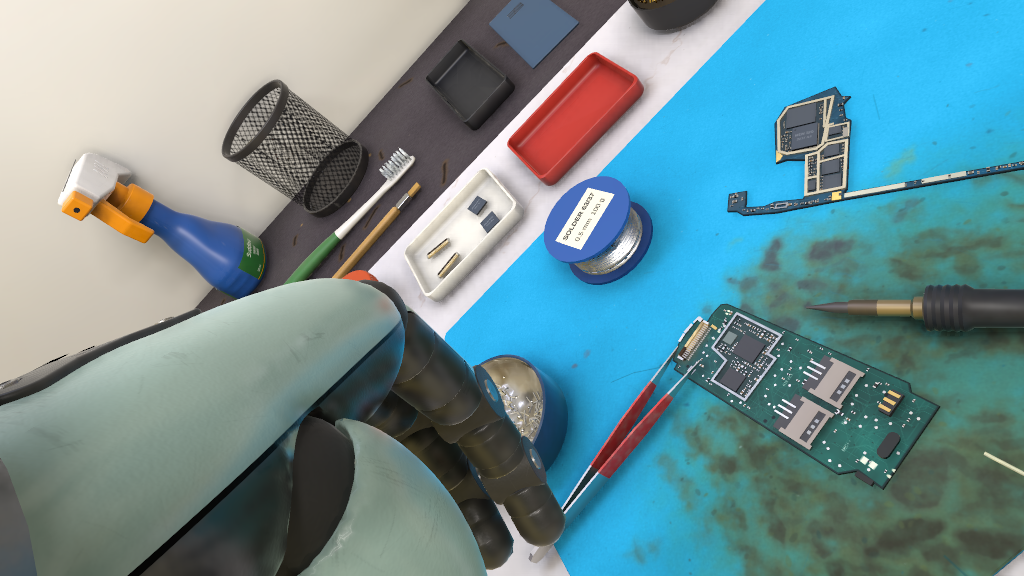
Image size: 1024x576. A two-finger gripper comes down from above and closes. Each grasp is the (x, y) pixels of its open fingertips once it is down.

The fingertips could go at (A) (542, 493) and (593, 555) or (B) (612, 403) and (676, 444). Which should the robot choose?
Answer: B

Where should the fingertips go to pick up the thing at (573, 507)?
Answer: [[617, 400], [666, 444]]

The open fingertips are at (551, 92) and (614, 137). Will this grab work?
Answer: Yes

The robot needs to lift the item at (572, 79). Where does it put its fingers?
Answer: [[508, 129], [568, 116]]

